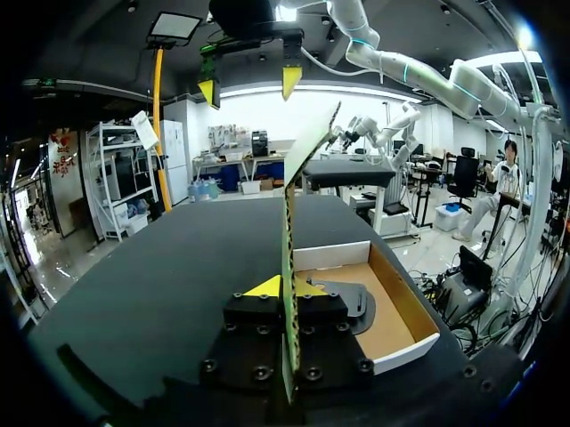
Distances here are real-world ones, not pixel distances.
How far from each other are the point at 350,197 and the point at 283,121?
10.151 feet

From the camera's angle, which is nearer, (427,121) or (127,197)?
(127,197)

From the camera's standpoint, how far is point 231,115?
171.13 inches

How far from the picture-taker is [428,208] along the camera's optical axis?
250.7cm

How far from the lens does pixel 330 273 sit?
0.884 ft

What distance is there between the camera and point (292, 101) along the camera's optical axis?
13.887 feet

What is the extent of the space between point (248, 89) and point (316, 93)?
5.719 ft

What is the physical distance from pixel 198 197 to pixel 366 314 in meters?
3.822

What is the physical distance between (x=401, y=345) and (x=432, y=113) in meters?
6.543

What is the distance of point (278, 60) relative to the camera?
139.62 inches

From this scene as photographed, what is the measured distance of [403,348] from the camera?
0.410 ft

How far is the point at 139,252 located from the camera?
13.70 inches

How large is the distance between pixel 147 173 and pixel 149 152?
41.4 centimetres

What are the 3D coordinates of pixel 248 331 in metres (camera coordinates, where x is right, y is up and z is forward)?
(-0.016, -0.053, 0.068)

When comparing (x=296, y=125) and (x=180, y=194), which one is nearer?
(x=180, y=194)

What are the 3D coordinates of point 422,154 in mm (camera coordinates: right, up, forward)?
(4250, 1705, 4574)

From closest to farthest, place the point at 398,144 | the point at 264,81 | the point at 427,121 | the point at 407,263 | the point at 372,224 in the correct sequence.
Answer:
1. the point at 407,263
2. the point at 372,224
3. the point at 398,144
4. the point at 264,81
5. the point at 427,121

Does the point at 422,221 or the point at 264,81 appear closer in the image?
the point at 422,221

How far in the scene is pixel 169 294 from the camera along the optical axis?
0.230m

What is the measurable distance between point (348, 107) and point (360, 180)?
156.85 inches

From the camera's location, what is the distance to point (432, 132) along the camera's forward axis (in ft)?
13.659

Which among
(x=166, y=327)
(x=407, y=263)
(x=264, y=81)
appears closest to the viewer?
(x=166, y=327)

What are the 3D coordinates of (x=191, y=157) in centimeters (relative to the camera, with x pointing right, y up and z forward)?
(-236.4, 126.5, 412.2)
